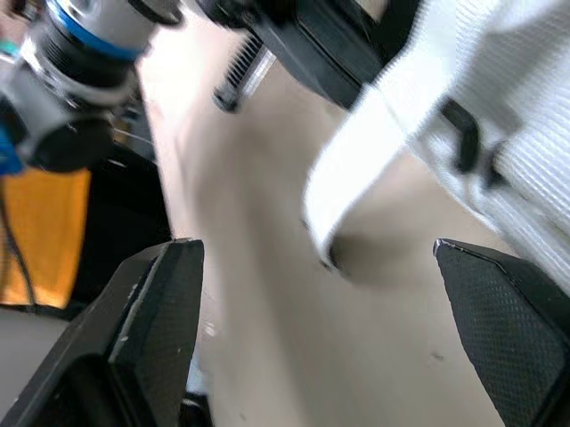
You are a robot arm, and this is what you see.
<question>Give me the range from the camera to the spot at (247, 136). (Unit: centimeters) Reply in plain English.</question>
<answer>From the viewpoint of this photo, the spot at (247, 136) is 25 centimeters away.</answer>
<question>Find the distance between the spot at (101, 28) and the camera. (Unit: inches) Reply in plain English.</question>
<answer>Seen from the camera, the spot at (101, 28) lies at a depth of 8 inches.</answer>
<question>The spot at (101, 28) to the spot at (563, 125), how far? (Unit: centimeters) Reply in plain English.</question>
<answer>Going straight from the spot at (101, 28) to the spot at (563, 125) covers 23 centimeters.</answer>
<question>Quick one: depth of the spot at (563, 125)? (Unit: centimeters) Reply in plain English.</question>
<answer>The spot at (563, 125) lies at roughly 6 centimeters from the camera.</answer>
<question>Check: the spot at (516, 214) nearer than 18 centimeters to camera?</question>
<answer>Yes.</answer>
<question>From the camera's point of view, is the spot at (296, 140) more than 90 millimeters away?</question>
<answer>Yes.</answer>
